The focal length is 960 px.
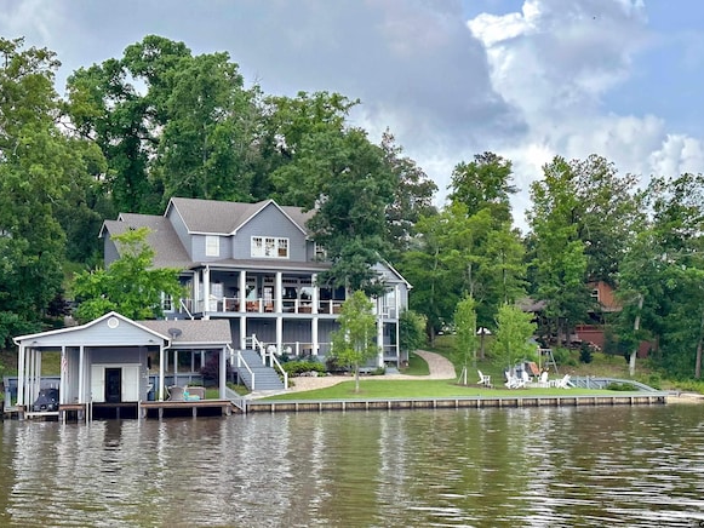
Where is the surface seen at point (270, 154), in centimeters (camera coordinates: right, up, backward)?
(-642, 867, -7581)

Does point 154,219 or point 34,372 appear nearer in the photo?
point 34,372

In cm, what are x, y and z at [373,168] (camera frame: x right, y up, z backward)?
(137, 596, -6009)

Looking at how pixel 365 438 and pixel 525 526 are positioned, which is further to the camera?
pixel 365 438

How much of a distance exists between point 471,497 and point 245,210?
4331 cm

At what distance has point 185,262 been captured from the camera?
5765cm

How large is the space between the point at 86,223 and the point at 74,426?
3436cm

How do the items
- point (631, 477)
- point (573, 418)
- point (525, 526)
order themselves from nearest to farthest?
point (525, 526)
point (631, 477)
point (573, 418)

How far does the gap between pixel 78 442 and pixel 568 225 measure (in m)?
47.4

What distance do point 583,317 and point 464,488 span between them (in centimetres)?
4997

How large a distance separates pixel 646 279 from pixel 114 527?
176ft

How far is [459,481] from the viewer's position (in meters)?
22.6

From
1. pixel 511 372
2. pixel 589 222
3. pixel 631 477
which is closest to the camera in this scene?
pixel 631 477

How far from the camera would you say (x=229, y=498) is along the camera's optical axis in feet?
66.7

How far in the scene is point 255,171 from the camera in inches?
2940

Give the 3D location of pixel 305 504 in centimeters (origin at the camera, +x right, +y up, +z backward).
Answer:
(-94, -489, -1950)

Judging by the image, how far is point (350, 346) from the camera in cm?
5000

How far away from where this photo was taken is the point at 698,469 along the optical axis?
81.8ft

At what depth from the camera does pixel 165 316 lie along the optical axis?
2175 inches

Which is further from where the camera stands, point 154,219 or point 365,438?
point 154,219

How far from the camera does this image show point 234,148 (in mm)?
70807

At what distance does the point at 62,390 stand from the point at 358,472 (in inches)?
862

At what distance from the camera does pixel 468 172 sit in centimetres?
7563
